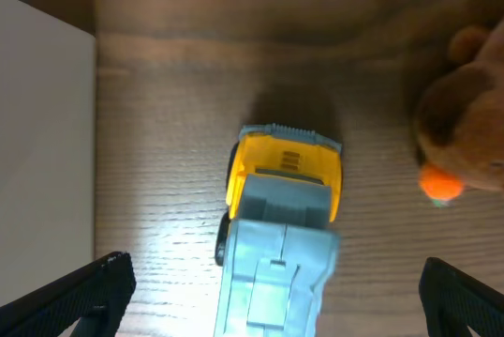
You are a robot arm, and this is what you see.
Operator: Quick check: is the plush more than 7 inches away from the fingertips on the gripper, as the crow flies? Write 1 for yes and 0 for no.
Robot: 0
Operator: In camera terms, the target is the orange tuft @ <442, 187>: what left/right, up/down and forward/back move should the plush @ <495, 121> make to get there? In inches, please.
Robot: 0.2 inches to the left; 1.2 inches down; 1.3 inches forward
